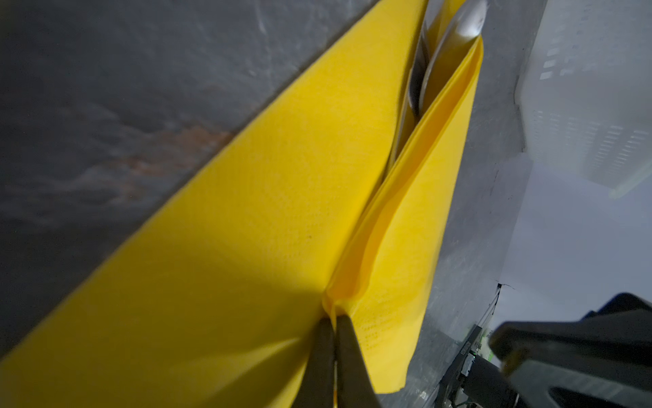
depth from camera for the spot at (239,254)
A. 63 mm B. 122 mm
A
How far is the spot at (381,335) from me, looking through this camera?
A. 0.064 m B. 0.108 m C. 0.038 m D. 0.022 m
B
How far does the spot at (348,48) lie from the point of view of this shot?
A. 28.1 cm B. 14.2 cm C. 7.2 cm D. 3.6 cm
C
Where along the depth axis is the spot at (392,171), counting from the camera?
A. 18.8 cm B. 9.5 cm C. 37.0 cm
B
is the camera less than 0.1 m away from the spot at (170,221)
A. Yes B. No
A
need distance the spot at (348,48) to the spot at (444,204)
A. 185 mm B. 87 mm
B
